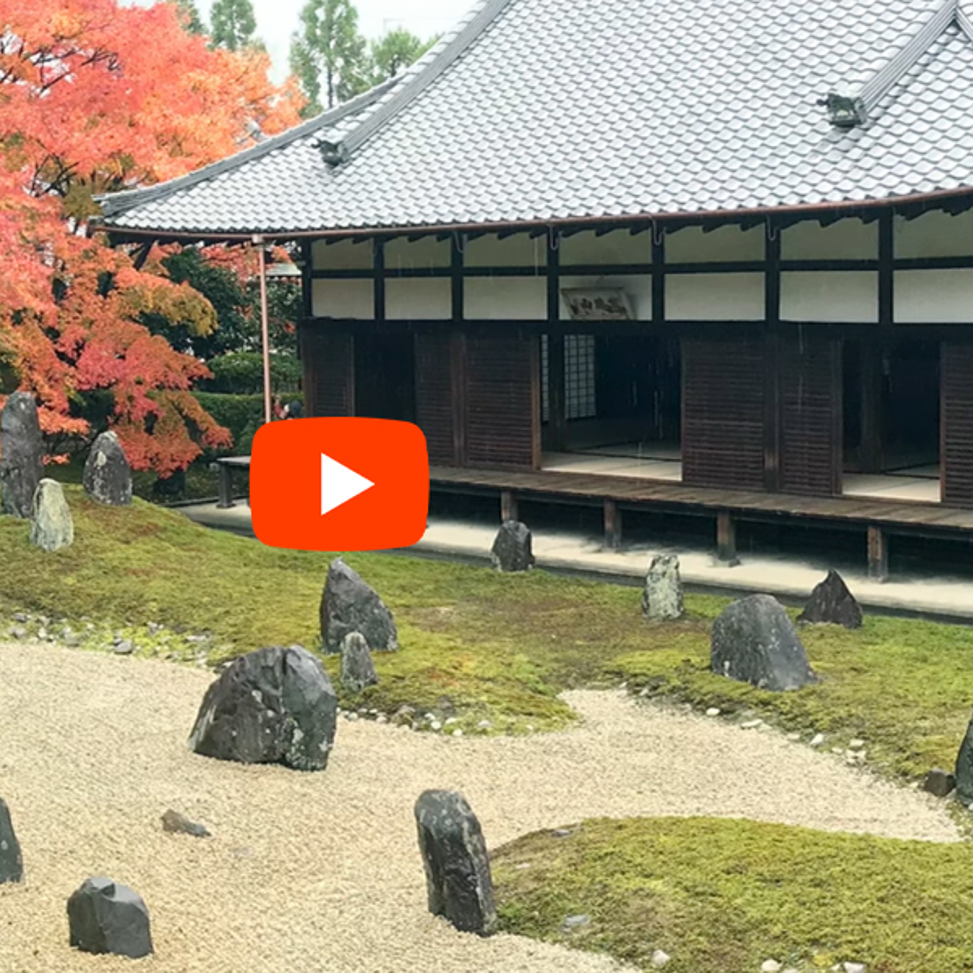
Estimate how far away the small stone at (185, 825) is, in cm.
1176.6
